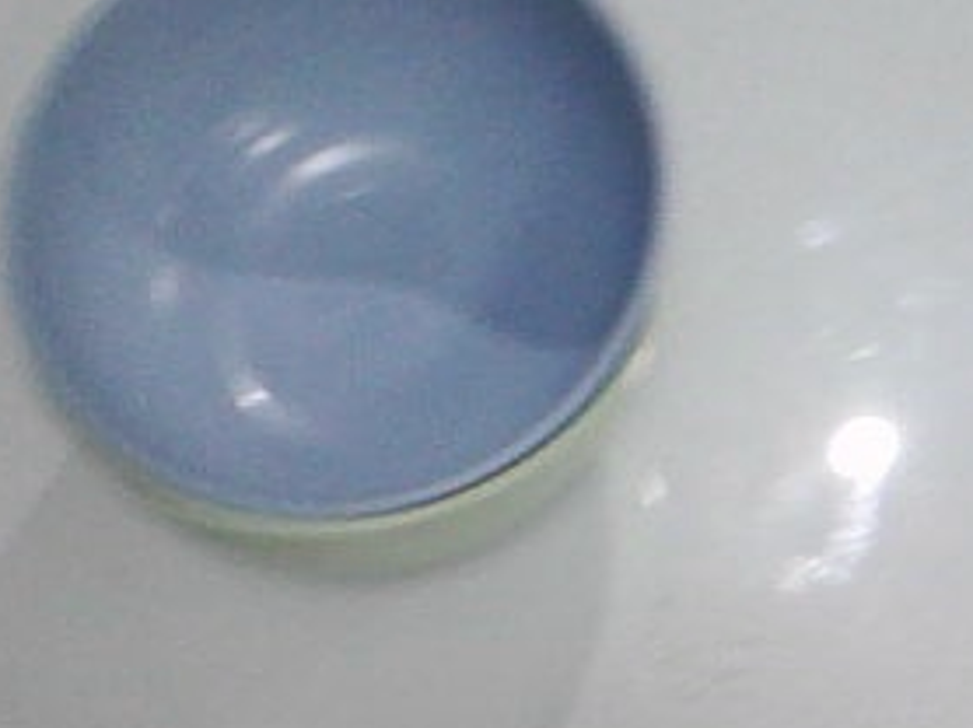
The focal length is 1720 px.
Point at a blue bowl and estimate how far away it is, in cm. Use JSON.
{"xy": [337, 190], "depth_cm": 41.0}
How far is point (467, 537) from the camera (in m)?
0.373
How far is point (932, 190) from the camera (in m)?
0.462
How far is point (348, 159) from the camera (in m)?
0.410
